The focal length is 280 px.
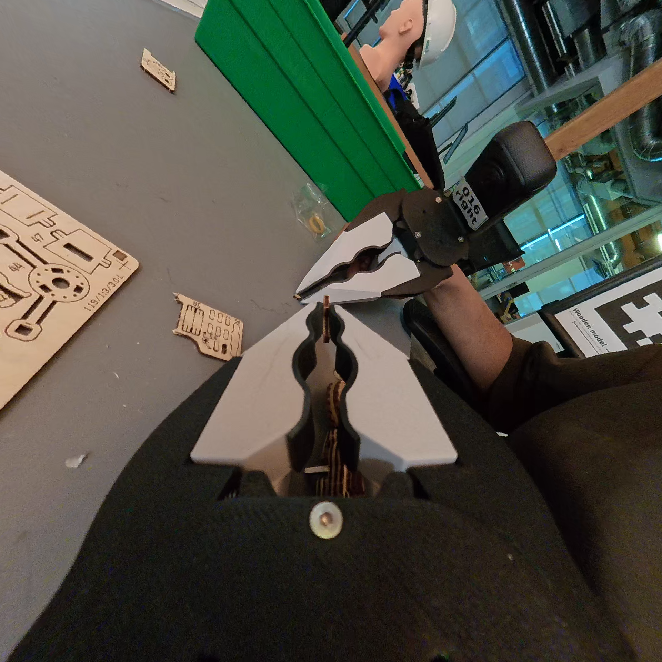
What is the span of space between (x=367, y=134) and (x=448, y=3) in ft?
4.773

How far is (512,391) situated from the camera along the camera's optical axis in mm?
324

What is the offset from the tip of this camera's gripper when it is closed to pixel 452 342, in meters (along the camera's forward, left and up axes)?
(0.206, -0.157, -0.029)

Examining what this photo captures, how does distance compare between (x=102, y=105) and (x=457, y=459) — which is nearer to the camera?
(x=457, y=459)

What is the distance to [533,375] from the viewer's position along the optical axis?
308 mm

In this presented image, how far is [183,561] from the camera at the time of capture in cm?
4.5

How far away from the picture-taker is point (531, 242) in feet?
15.898

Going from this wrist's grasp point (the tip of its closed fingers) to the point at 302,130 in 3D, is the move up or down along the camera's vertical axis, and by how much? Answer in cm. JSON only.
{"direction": "up", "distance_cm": 21.5}

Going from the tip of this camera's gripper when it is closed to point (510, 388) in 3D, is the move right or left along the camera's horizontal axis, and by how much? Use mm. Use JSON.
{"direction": "right", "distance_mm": 210}

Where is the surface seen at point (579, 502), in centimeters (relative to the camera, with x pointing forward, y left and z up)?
(18.4, -16.5, -11.4)

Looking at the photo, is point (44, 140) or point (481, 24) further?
point (481, 24)

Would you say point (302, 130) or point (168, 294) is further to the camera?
point (302, 130)

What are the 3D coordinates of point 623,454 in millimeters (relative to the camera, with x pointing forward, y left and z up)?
(197, -207, -87)

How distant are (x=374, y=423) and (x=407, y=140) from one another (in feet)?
5.361

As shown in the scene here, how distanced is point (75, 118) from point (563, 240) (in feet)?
20.257

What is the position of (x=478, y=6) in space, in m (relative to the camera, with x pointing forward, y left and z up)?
(4.543, -2.411, 5.305)

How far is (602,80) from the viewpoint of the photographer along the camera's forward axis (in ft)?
9.021

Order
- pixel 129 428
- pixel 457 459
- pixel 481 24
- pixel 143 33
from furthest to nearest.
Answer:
pixel 481 24, pixel 143 33, pixel 129 428, pixel 457 459

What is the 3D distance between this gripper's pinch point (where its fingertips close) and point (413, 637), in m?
0.128

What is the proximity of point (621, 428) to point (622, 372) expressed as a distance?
8.4 centimetres

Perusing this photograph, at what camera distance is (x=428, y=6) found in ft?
3.636

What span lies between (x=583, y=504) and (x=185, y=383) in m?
0.255

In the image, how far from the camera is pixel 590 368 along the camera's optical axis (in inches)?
11.09

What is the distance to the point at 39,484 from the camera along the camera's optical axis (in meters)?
0.080

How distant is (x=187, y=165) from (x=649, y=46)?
4232 millimetres

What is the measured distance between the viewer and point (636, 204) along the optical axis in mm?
3379

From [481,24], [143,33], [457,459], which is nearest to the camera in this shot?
[457,459]
